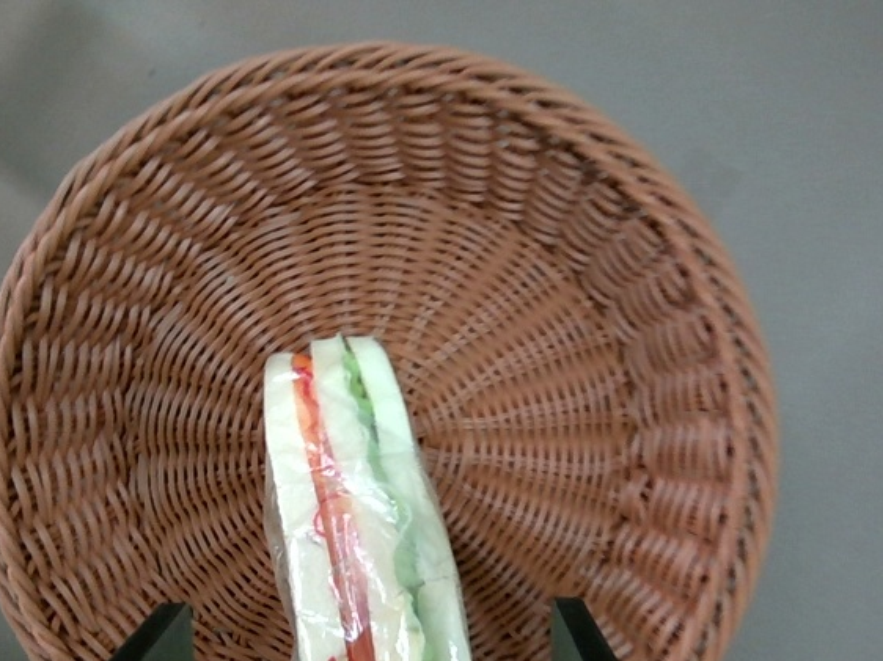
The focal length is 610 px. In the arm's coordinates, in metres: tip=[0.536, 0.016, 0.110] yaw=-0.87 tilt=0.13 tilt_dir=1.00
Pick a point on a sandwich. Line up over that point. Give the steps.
Sandwich: at (362, 566)
Going straight down, the gripper lands at: (371, 570)
Offset right in the image ≈ -0.002 m
Offset up in the image ≈ 0.001 m
Image right, in the arm's axes = (cos(yaw), sin(yaw)) = (cos(-0.87), sin(-0.87)) = (0.645, -0.764)
Image up, in the arm's axes = (-sin(yaw), cos(yaw)) = (0.764, 0.645)
Move = offset right × image right + offset up × image up = -0.002 × (0.645, -0.764) + 0.001 × (0.764, 0.645) = (-0.001, 0.002) m
Goal = tip + move = (0.536, 0.016) + (-0.001, 0.002) = (0.535, 0.018) m
Distance to move = √((-0.001)² + 0.002²) = 0.002 m
Lined up before the move (within 0.02 m)? 0.002 < 0.02, so yes
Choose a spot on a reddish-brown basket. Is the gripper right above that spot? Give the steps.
Reddish-brown basket: at (582, 266)
Going straight down, the gripper lands at: (371, 570)
Offset right in the image ≈ 0.080 m
Offset up in the image ≈ 0.097 m
Image right, in the arm's axes = (cos(yaw), sin(yaw)) = (cos(-0.87), sin(-0.87)) = (0.645, -0.764)
Image up, in the arm's axes = (-sin(yaw), cos(yaw)) = (0.764, 0.645)
Move = offset right × image right + offset up × image up = 0.080 × (0.645, -0.764) + 0.097 × (0.764, 0.645) = (0.126, 0.001) m
Goal = tip + move = (0.536, 0.016) + (0.126, 0.001) = (0.662, 0.017) m
Distance to move = √(0.126² + 0.001²) = 0.126 m
Lined up (within 0.02 m)? 0.126 ≥ 0.02, so no
